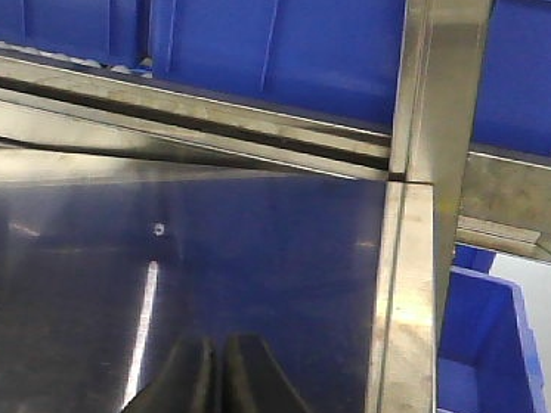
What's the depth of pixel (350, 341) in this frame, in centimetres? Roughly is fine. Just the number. 47
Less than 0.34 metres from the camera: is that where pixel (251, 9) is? No
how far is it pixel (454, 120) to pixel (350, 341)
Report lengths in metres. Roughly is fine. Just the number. 0.24
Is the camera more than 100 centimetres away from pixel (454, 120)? No
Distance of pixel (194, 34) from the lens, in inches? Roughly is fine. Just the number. 29
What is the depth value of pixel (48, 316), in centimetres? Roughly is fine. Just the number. 48
